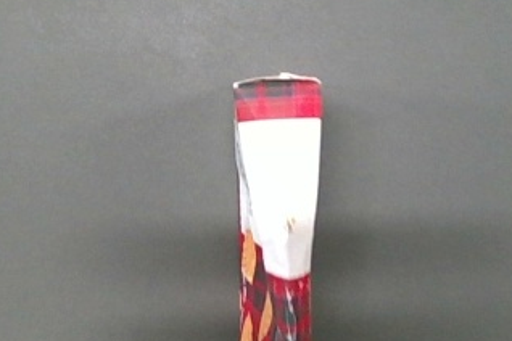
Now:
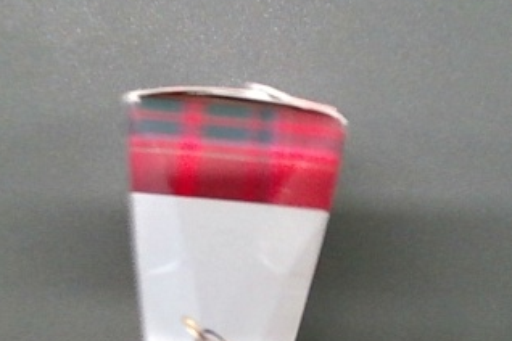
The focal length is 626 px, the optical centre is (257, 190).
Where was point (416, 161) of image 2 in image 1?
[386, 109]
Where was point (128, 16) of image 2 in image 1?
[221, 39]
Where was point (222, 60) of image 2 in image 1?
[275, 59]
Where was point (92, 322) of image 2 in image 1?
[209, 212]
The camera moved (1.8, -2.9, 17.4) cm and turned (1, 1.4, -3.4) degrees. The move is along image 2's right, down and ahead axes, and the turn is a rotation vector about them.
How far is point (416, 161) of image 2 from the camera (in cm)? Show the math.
Match in image 1: (386, 109)
Lens distortion: small
Without the rotation = (386, 109) rotated by (-1, -1.4, 3.4) degrees = (374, 128)
Shift in x = 374 − 416 = -42 px
Pixels from centre = 374 − 257 = 117 px
Depth = (focal length × move right − pixels from centre × move ahead) ÷ shift = (626 × 1.8 − 117 × 17.4) ÷ (-42) = (1126.8 − 2035.8) ÷ (-42) = -909 ÷ (-42) = 21.6 cm
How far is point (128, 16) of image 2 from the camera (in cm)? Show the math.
Match in image 1: (221, 39)
Lens distortion: small
Without the rotation = (221, 39) rotated by (-1, -1.4, 3.4) degrees = (214, 48)
Shift in x = 214 − 128 = 86 px
Pixels from centre = 214 − 257 = -43 px
Depth = (focal length × move right − pixels from centre × move ahead) ÷ shift = (626 × 1.8 − (-43) × 17.4) ÷ 86 = (1126.8 − (-748.2)) ÷ 86 = 1875 ÷ 86 = 21.8 cm
